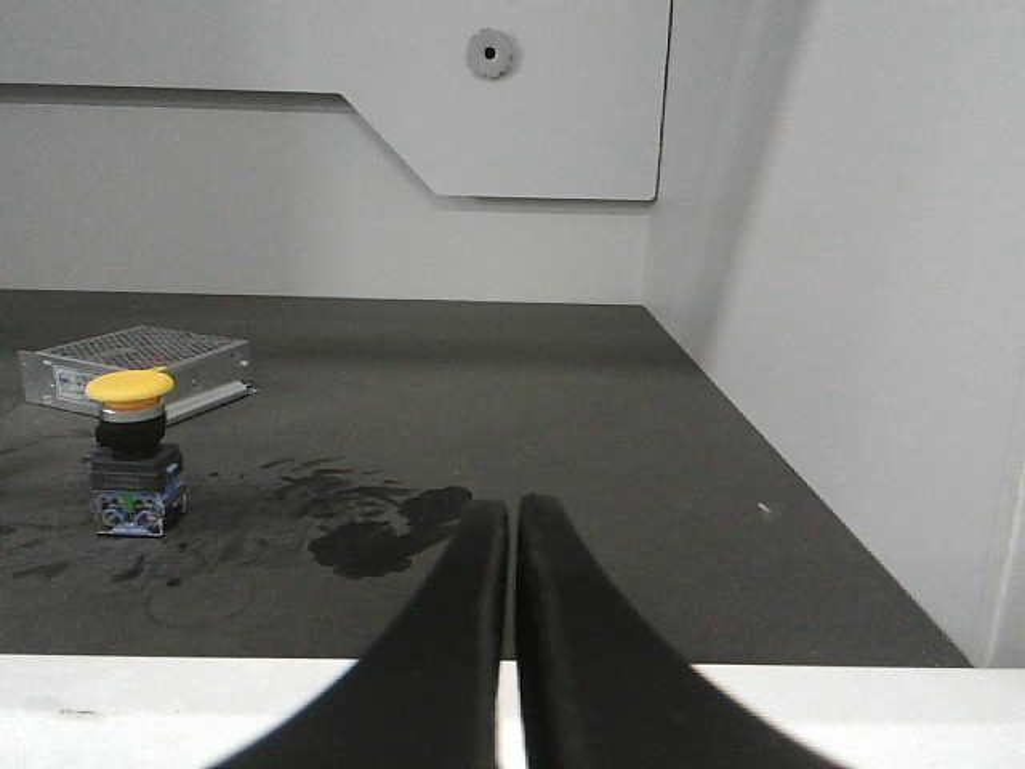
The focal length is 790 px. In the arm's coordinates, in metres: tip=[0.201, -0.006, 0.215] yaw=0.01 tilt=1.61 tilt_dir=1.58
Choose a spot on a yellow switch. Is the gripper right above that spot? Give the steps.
Yellow switch: at (133, 454)
Going straight down, the gripper lands: below the picture
Error right in the picture ≈ -0.173 m
Error up in the picture ≈ 0.247 m
Picture right, in the arm's axes = (cos(yaw), sin(yaw)) = (cos(0.01), sin(0.01)) = (1.000, 0.010)
Picture up, in the arm's axes = (-sin(yaw), cos(yaw)) = (-0.010, 1.000)
Move = error right * picture right + error up * picture up = -0.173 * (1.000, 0.010) + 0.247 * (-0.010, 1.000) = (-0.175, 0.245) m
Goal = tip + move = (0.201, -0.006) + (-0.175, 0.245) = (0.026, 0.239) m
Distance to move = sqrt((-0.175)^2 + 0.245^2) = 0.301 m
Lined up (within 0.02 m)? 0.301 >= 0.02, so no
